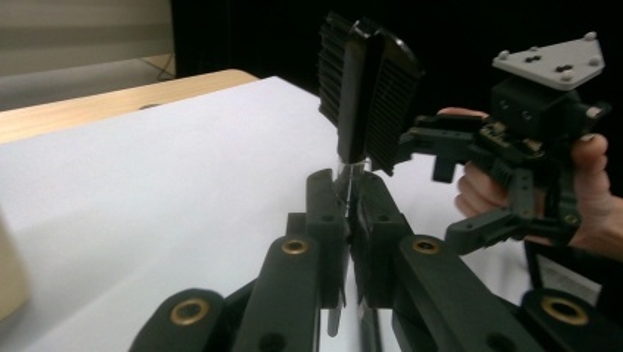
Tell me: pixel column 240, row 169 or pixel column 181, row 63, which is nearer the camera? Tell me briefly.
pixel column 240, row 169
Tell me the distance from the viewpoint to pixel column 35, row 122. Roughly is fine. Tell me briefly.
38 cm, roughly.
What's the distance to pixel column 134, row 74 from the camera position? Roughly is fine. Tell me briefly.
Looks like 170 cm.
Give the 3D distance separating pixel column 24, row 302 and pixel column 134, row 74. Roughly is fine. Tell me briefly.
I get 179 cm.
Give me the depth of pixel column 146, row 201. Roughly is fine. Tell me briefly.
That's 30 cm.
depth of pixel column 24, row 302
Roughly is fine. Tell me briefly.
Around 21 cm.
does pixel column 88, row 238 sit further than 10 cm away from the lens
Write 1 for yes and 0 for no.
1
